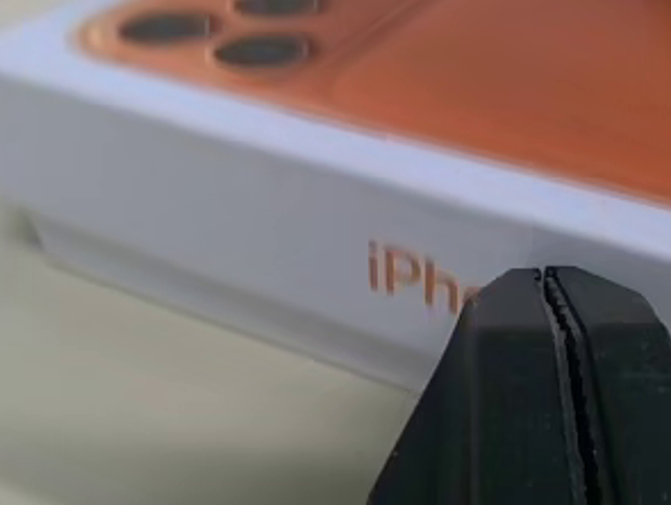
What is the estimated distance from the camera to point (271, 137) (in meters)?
0.118

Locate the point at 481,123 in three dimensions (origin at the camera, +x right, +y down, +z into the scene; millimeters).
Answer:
(19, -17, 116)

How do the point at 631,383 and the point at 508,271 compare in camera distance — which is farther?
the point at 508,271

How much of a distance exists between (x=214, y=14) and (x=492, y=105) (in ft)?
0.181

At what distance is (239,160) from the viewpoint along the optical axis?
0.395 feet

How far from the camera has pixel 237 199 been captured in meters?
0.125

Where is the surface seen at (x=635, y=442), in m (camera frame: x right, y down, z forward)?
(0.022, 0.014, 0.063)

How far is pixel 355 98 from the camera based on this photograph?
0.124 metres

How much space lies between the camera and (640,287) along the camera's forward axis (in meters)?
0.095

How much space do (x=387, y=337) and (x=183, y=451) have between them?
3.2cm

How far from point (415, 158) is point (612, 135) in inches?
1.02

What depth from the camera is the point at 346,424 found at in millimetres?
127

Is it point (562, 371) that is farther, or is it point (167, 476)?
point (167, 476)

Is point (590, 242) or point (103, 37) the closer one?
point (590, 242)

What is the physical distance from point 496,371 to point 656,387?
0.013 m

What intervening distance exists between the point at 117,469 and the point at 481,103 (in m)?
0.069

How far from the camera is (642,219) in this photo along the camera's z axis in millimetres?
97

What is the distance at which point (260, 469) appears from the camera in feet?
0.402

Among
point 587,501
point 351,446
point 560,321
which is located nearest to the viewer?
point 587,501

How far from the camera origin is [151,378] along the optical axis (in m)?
0.139

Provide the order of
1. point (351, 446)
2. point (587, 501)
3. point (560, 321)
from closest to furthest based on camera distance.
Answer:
point (587, 501) → point (560, 321) → point (351, 446)

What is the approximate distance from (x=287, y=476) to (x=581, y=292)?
51 mm

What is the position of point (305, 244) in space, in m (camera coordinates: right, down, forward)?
(-0.004, -0.001, 0.122)
